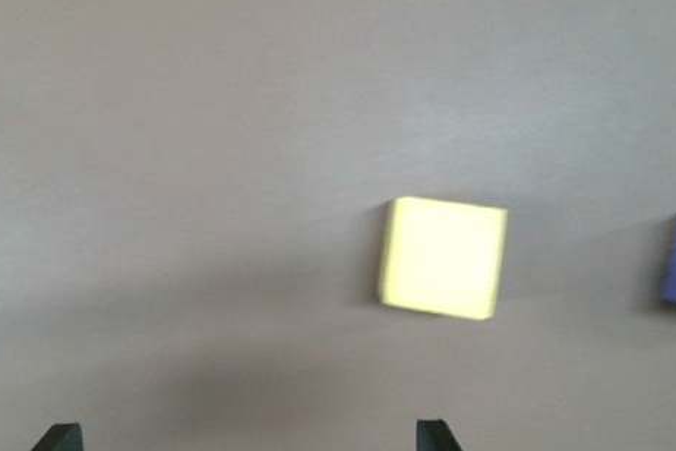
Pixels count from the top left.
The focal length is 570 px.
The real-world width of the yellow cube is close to 63 millimeters.
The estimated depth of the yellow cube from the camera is 317 millimeters.
